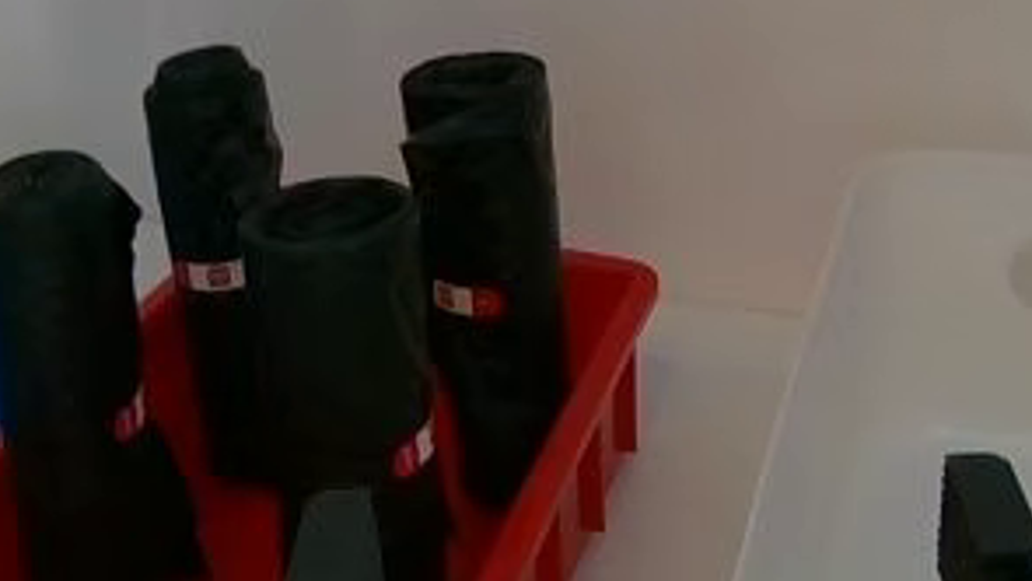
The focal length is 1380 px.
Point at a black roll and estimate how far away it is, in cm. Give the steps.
Position in the image: (110, 537)
Opposite edges: (5, 424), (142, 399)
Span in the image = √((142 − 5)² + (424 − 399)²) = 139 px
Real span ≈ 3.7 cm
Depth = focal length × real span / span in the image = 1380 × 3.7 / 139 = 36.7 cm
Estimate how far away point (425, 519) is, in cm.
38.7
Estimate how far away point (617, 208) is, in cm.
62.4
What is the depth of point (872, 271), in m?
0.49
